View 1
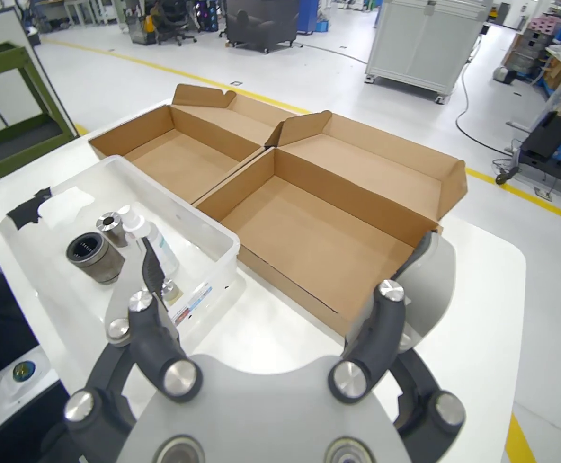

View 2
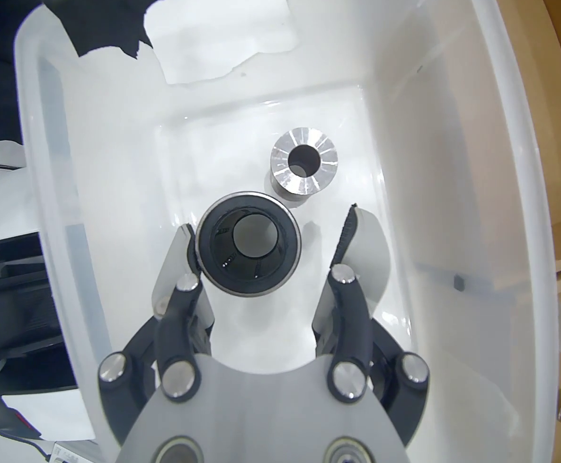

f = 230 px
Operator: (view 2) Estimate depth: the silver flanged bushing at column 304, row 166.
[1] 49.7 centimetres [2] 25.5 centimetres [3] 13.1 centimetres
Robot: 3
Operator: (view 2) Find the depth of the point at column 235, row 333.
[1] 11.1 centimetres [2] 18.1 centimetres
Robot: 2
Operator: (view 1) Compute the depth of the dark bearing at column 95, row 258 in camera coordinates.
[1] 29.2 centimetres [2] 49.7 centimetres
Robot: 1
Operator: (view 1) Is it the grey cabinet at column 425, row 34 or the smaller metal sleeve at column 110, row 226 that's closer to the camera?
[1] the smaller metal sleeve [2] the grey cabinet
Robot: 1
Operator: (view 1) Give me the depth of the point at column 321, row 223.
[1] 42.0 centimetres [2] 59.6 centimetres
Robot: 1
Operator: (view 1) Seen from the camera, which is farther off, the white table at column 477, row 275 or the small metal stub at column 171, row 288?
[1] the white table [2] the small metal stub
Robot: 1
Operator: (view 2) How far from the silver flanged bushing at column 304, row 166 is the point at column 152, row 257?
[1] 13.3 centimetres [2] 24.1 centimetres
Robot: 1
